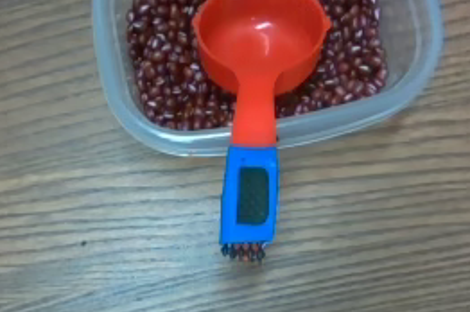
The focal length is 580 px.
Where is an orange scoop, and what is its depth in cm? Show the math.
Position in the image: (261, 18)
Edge pixels: (196, 31), (300, 83)
Size in the image = √((300 − 196)² + (83 − 31)²) = 116 px
True size ≈ 6.0 cm
Depth = focal length × true size ÷ size in the image = 580 × 6.0 ÷ 116 = 30.0 cm
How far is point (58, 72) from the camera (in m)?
0.353
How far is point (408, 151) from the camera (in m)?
0.332
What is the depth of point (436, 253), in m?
0.325
